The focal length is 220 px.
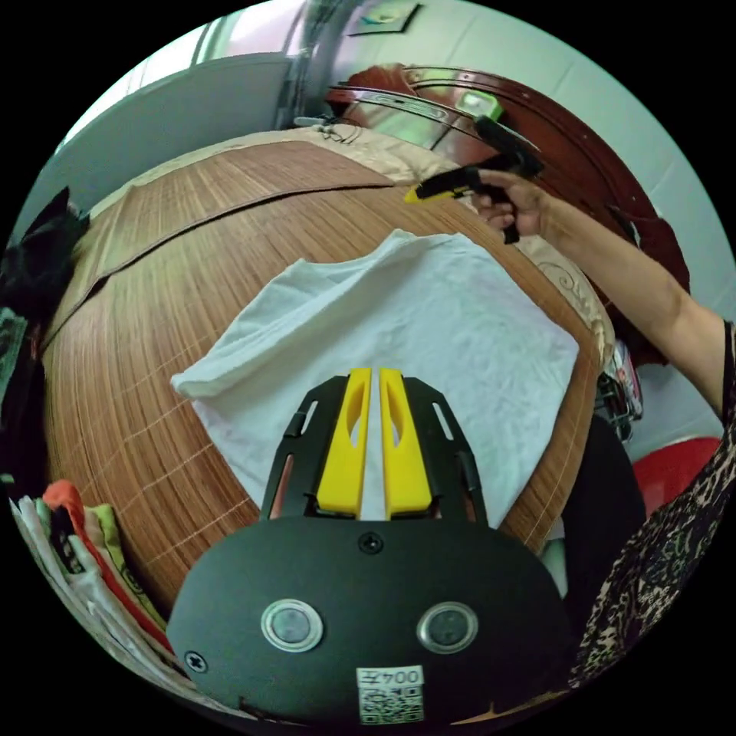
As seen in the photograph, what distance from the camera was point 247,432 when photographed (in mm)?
242

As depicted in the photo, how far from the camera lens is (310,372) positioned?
29.2cm

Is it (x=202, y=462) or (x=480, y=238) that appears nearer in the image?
(x=202, y=462)

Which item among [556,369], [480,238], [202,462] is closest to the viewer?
[202,462]

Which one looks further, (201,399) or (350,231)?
(350,231)

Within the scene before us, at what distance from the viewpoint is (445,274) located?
0.446 metres

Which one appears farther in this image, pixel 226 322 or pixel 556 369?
pixel 556 369

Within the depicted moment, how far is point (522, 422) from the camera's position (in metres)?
0.334

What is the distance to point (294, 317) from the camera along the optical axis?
0.989 ft

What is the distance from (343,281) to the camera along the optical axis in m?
0.354

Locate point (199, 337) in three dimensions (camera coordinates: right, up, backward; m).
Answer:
(-0.264, 0.056, -0.269)

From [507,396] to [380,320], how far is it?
26.4cm

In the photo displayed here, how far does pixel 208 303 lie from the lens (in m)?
0.292

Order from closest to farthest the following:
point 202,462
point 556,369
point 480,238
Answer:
point 202,462 → point 556,369 → point 480,238

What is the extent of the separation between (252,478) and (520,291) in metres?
0.713

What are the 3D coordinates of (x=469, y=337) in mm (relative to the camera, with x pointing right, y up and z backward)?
(184, 68, -378)

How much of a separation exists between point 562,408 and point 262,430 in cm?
58.9

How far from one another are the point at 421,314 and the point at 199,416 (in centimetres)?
38.7

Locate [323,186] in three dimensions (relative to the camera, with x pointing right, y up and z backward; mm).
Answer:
(-149, 580, -512)

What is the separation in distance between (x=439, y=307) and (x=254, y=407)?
361 mm

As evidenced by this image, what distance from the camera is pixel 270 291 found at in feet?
1.014

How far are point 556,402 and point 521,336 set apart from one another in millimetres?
169

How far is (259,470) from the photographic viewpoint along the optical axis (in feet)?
0.750
